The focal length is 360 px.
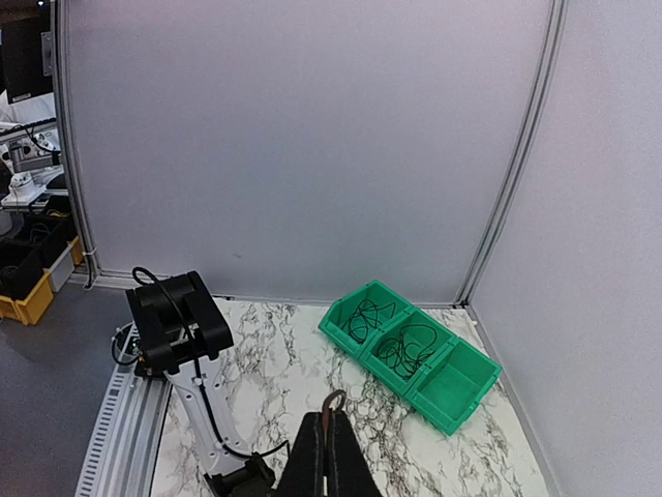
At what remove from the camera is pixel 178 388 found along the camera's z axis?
333 mm

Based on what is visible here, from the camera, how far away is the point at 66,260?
769 millimetres

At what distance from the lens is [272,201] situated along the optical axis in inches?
30.94

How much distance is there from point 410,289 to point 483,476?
539 millimetres

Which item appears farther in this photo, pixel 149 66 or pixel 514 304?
pixel 514 304

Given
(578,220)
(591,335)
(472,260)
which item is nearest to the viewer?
(591,335)

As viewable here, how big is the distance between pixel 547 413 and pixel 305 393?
50.0 centimetres

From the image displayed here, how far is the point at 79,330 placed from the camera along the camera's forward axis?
66.0 cm

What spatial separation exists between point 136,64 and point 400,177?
62.1 cm

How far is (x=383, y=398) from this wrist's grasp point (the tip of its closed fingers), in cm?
62.3

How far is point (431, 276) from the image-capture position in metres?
0.938

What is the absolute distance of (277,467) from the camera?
50.6 cm

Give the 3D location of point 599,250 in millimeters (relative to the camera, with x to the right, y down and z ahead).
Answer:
(498, 8, 507)

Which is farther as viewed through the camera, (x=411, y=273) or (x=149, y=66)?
(x=411, y=273)

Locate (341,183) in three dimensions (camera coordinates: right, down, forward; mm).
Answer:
(43, -136, 775)

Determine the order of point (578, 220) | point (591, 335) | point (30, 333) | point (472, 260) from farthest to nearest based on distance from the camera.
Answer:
point (472, 260)
point (30, 333)
point (578, 220)
point (591, 335)

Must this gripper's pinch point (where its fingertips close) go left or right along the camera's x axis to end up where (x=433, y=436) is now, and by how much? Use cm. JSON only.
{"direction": "right", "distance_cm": 20.8}

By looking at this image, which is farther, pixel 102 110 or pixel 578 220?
pixel 102 110

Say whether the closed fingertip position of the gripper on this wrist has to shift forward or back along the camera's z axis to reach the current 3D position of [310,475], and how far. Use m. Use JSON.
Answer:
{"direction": "back", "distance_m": 0.030}

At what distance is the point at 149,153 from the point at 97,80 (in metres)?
0.206

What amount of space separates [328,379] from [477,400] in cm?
29.3

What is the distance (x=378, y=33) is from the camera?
60.6 cm

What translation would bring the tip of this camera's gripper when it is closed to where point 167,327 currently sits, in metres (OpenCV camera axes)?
(-0.172, 0.038, 0.268)

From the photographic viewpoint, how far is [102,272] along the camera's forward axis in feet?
2.730

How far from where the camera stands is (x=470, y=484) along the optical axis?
0.498 meters

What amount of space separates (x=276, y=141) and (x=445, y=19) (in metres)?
0.436

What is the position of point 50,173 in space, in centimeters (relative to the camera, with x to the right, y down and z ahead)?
(-108.0, -28.6, 111.1)
